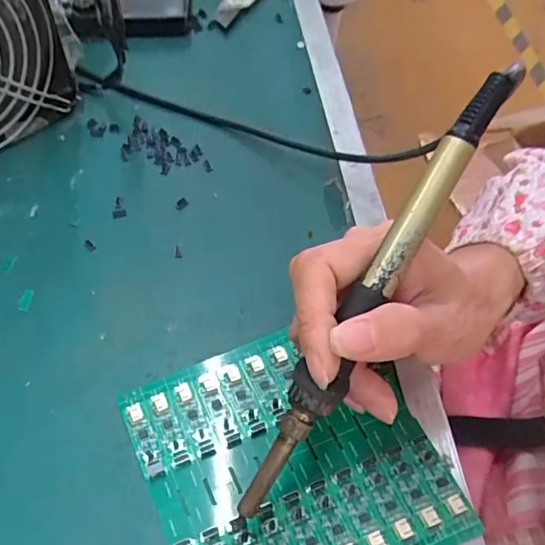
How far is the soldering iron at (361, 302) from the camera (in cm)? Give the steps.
Opposite edges: (492, 73), (245, 518)
Real size parallel to the image plane ≈ 19.8 cm
Size in the image = sqrt((492 - 245)^2 + (518 - 73)^2) = 509 px
Focal length ≈ 540 px
Distance from the camera = focal length * real size / size in the image = 540 * 19.8 / 509 = 21.0 cm
